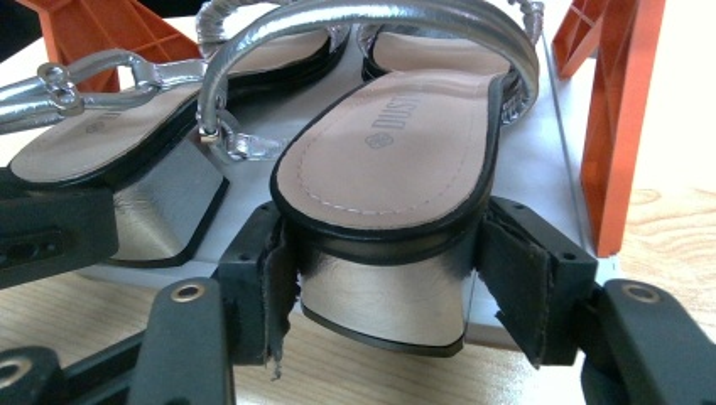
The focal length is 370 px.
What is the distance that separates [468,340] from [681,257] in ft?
0.275

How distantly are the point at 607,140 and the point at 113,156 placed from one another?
0.165 metres

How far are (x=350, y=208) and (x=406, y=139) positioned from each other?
2.3cm

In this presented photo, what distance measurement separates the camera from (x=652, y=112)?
0.179m

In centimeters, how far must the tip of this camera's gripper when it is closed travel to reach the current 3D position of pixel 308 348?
5.7

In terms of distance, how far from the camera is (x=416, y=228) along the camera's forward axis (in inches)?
2.54

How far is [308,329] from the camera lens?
135 millimetres

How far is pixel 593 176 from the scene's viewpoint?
0.434 feet

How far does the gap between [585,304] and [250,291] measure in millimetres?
58

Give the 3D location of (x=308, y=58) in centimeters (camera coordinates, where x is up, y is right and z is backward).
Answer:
(9.0, -3.0, -22.8)

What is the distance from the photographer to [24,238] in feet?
0.327

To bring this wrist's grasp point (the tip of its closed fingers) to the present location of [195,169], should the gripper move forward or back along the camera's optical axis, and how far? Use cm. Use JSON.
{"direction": "forward", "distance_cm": 4.2}

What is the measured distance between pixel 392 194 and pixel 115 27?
8.11 inches

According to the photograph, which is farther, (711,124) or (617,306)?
(711,124)

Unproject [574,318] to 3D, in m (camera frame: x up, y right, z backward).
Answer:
(-0.020, 0.038, -0.063)

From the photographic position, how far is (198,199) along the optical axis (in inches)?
6.22

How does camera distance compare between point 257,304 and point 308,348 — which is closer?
point 257,304

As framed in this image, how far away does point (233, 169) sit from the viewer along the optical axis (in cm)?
19.0

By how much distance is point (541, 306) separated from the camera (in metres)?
0.063

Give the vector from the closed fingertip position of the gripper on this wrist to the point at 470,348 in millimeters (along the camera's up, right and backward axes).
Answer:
(-43, 29, -11)

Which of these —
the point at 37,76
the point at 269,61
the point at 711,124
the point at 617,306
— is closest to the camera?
the point at 617,306

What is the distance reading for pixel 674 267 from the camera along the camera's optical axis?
129mm

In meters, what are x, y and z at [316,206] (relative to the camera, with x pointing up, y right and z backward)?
(-0.001, -0.008, -0.070)

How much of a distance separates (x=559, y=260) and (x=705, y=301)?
0.104m

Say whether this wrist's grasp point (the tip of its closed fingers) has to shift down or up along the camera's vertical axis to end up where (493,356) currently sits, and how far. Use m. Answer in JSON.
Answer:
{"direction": "down", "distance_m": 0.045}

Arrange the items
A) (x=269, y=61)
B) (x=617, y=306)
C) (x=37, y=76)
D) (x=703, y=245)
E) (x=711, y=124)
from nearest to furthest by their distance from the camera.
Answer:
(x=617, y=306), (x=37, y=76), (x=703, y=245), (x=711, y=124), (x=269, y=61)
